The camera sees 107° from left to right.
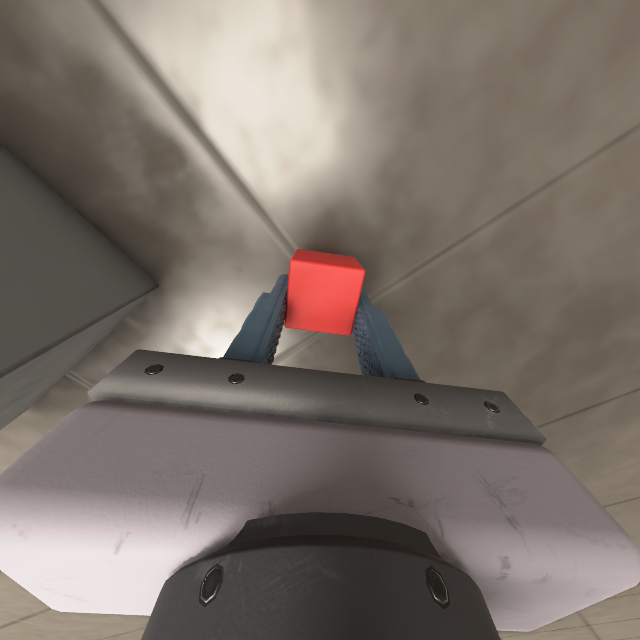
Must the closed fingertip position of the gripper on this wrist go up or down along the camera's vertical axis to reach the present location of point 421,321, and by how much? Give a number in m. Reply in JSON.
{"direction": "down", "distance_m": 0.026}

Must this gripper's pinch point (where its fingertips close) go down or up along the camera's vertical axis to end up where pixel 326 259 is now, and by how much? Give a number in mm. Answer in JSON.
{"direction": "up", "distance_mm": 19}

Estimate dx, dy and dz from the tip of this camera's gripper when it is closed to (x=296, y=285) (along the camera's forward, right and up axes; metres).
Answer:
(-0.051, -0.016, -0.001)

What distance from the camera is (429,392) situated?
0.078 metres

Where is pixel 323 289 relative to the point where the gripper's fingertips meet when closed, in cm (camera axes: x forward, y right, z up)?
(-4.9, 0.2, -0.4)

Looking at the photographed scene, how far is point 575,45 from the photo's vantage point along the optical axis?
0.484ft

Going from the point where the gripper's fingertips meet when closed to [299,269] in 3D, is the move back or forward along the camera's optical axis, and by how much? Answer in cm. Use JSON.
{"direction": "back", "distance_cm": 5.5}

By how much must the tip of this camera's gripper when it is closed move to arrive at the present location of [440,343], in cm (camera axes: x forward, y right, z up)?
(4.7, 13.0, -5.0)

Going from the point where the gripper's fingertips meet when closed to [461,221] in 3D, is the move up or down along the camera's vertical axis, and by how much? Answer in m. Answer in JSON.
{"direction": "up", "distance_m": 0.058}

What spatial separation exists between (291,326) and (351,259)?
7.0 centimetres

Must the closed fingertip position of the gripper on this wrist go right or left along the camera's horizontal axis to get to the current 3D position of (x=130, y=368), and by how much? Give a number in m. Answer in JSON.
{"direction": "left", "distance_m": 0.056}

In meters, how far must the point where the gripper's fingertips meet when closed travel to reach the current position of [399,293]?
0.079

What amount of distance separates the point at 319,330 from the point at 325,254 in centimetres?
6.2

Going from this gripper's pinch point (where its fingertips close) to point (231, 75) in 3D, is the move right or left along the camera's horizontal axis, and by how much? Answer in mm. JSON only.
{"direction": "left", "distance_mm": 59}

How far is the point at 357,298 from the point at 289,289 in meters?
0.047

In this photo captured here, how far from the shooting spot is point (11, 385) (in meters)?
0.137

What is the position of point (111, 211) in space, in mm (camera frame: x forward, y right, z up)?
(193, -171, 89)

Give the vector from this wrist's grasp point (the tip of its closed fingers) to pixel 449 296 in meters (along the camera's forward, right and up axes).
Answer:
(0.021, 0.126, -0.001)

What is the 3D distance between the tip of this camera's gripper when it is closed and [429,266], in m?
0.103

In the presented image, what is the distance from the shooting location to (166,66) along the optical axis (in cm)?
15.2
